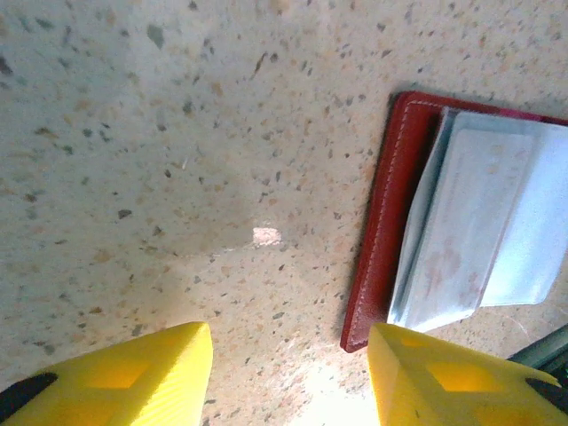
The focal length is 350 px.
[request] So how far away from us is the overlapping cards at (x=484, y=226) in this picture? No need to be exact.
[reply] 0.15 meters
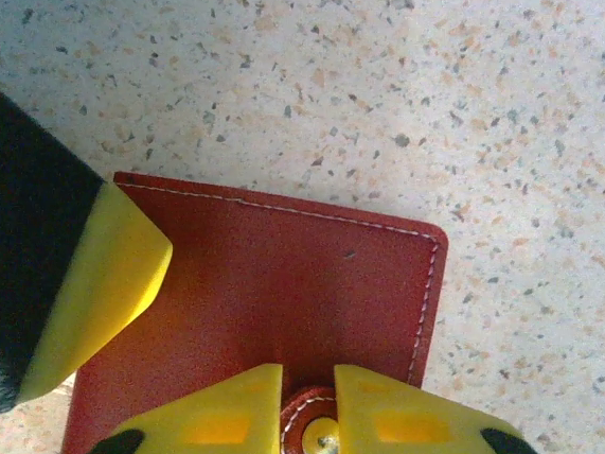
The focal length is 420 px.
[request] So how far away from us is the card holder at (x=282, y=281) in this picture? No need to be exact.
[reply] 0.11 meters
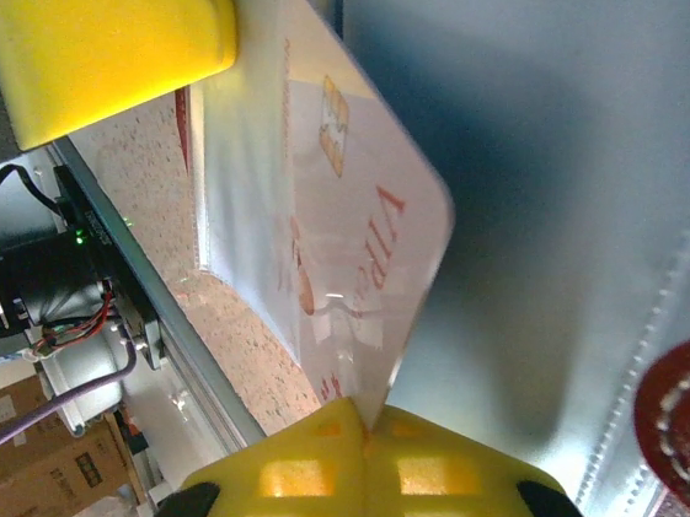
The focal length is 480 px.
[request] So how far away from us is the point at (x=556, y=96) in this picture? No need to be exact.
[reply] 0.06 meters
